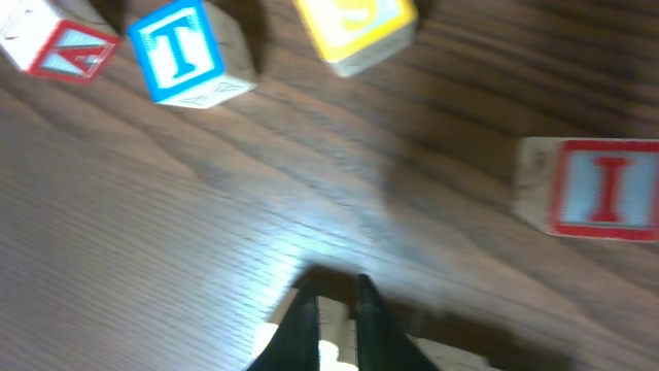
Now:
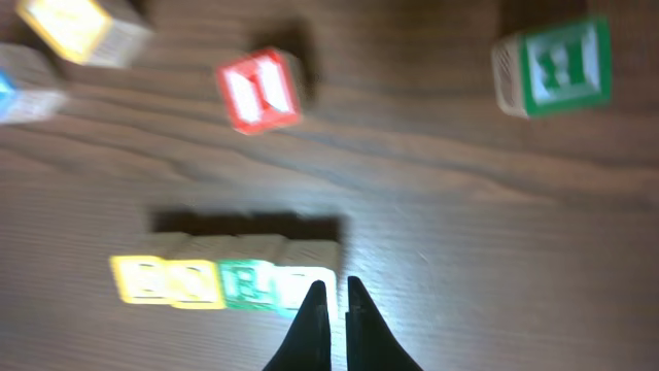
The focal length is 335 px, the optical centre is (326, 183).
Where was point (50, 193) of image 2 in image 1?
[172, 202]
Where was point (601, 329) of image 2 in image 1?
out of view
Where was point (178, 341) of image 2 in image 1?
out of view
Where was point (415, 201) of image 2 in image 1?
out of view
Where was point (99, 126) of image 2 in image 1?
[279, 141]
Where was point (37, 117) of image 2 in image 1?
[202, 107]
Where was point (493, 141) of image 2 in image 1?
out of view
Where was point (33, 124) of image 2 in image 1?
[189, 112]
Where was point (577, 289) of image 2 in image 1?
out of view
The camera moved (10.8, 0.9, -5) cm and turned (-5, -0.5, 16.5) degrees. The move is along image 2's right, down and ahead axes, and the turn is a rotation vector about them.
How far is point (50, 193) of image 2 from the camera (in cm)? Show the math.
Match in image 1: (172, 202)
Lens distortion: small
Corrected for the turn = (172, 202) rotated by (5, 0.5, -16.5) degrees = (184, 215)
Parallax in x = 184 - 50 = 134 px
Pixels from centre = 184 - 326 = -142 px
Depth = (focal length · move right - pixels from centre · move ahead) / parallax = (335 · 10.8 - (-142) · (-5)) / 134 = (3618 - 710) / 134 = 2908 / 134 = 21.7 cm
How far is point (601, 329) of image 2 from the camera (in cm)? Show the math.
Match in image 1: out of view, so can't triangulate
Estimated depth ≈ 18.2 cm
